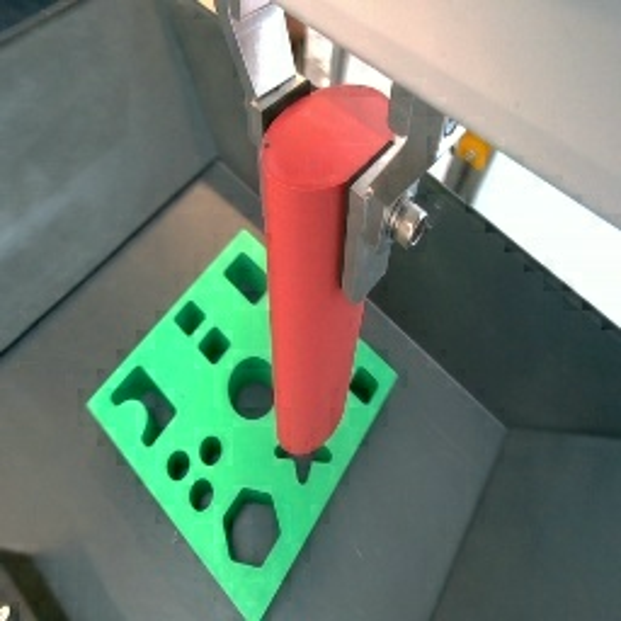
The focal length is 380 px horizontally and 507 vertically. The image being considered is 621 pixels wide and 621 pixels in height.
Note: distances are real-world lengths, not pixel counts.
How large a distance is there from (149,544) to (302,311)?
32.6 centimetres

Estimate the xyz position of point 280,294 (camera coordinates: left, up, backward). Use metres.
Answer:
(0.009, 0.005, -0.149)

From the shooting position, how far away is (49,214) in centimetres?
45.9

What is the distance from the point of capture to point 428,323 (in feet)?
1.527

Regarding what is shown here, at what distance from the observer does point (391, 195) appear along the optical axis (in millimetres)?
110

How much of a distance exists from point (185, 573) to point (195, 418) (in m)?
0.114

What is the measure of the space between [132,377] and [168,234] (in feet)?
0.596

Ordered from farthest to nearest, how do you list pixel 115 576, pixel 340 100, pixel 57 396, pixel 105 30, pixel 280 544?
pixel 105 30 → pixel 57 396 → pixel 115 576 → pixel 280 544 → pixel 340 100

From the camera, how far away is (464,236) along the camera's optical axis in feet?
1.295

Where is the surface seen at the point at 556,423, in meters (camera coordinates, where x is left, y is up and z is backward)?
(-0.275, -0.092, -0.407)

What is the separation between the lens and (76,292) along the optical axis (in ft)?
1.572

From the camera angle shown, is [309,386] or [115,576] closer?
[309,386]

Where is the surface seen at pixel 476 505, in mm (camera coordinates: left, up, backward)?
(-191, -161, -413)

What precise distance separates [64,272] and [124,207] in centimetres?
9.8

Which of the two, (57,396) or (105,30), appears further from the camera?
(105,30)

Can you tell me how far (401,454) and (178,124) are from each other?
45.3 cm

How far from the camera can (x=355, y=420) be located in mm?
389

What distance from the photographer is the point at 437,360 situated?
0.475 m

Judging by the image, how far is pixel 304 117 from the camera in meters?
0.131

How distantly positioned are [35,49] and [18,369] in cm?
28.6

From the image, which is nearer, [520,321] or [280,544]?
[280,544]

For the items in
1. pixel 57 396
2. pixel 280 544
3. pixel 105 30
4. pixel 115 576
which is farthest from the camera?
pixel 105 30

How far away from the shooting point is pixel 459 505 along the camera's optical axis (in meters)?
0.412
